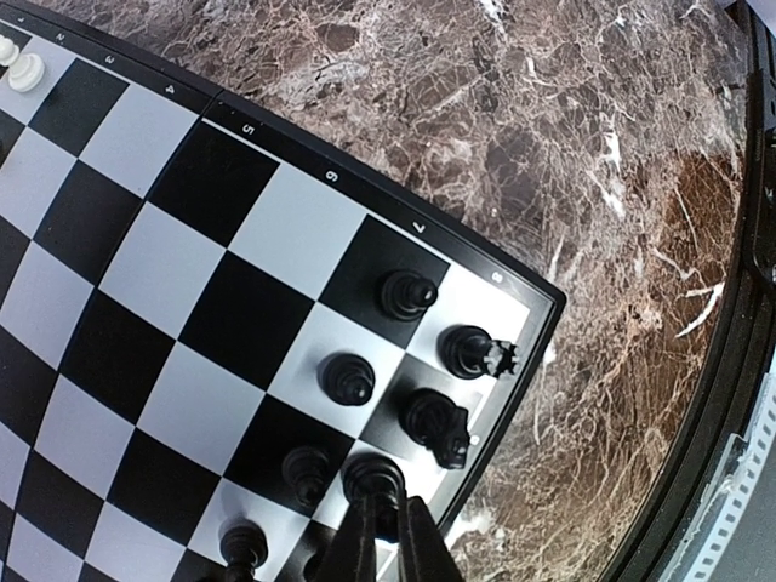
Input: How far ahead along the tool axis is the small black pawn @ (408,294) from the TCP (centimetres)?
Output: 5.0 cm
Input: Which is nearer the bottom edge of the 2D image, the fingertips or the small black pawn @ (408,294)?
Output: the fingertips
